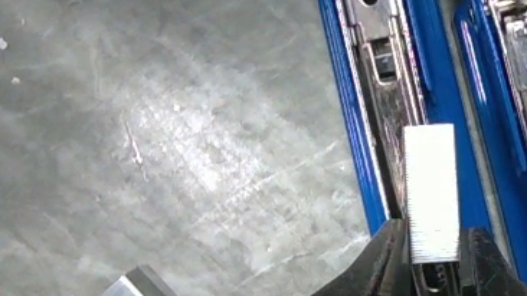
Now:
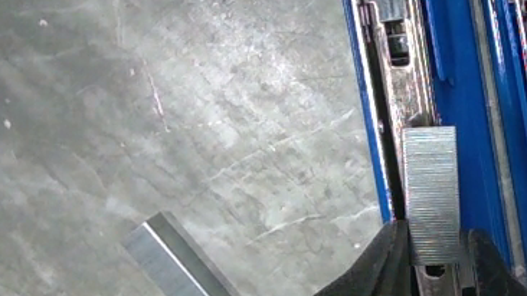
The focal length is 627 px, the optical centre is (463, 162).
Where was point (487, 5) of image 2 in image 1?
[461, 28]
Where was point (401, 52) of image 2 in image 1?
[386, 71]
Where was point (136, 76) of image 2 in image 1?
[113, 127]
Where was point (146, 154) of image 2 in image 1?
[123, 206]
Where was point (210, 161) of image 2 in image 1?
[192, 207]
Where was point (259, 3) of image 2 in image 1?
[240, 45]
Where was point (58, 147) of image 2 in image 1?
[27, 208]
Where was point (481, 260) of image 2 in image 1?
on the gripper
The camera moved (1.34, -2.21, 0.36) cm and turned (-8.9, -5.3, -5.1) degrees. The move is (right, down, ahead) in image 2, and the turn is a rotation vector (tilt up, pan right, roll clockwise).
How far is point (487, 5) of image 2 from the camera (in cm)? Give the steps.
Match in image 1: (461, 28)
Lens distortion: small
Corrected for the turn = (461, 28) rotated by (8.9, 5.3, 5.1) degrees = (538, -76)
Parallax in y = -76 - 5 = -81 px
Pixels from centre = -76 - 162 = -238 px
Depth = (focal length × move down - pixels from centre × move ahead) / parallax = (627 × (-2.21) - (-238) × 0.36) / (-81) = (-1385.67 - (-85.68)) / (-81) = -1299.99 / (-81) = 16.0 cm
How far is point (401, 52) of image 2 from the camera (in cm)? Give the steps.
Match in image 1: (386, 71)
Lens distortion: small
Corrected for the turn = (386, 71) rotated by (8.9, 5.3, 5.1) degrees = (456, -35)
Parallax in y = -35 - 52 = -87 px
Pixels from centre = -35 - 162 = -197 px
Depth = (focal length × move down - pixels from centre × move ahead) / parallax = (627 × (-2.21) - (-197) × 0.36) / (-87) = (-1385.67 - (-70.92)) / (-87) = -1314.75 / (-87) = 15.1 cm
